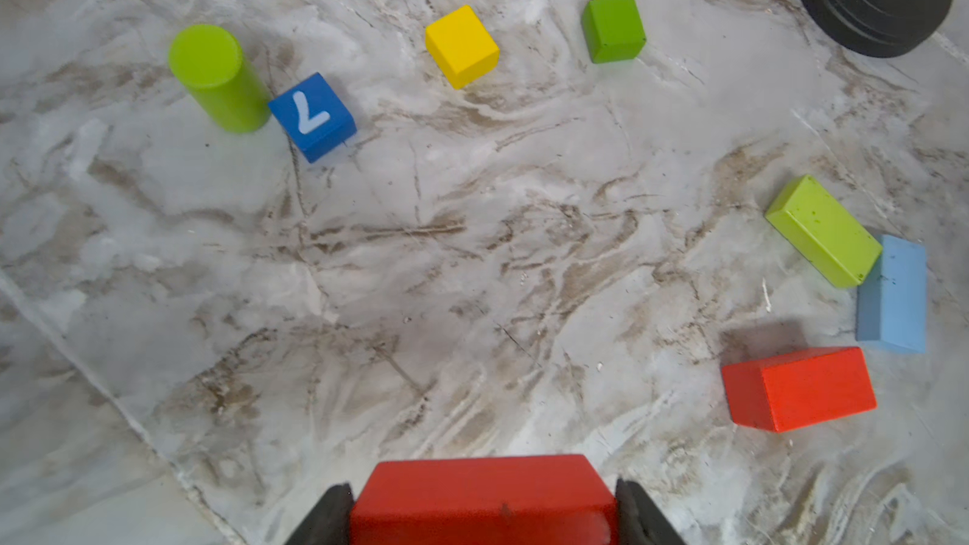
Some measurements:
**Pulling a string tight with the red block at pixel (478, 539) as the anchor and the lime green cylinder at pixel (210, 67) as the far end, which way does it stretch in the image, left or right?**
left

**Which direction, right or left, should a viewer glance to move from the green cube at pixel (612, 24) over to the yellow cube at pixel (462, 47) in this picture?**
left

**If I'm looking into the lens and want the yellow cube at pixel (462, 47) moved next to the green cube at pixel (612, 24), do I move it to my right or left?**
left

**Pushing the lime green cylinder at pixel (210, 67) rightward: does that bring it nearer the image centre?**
yes

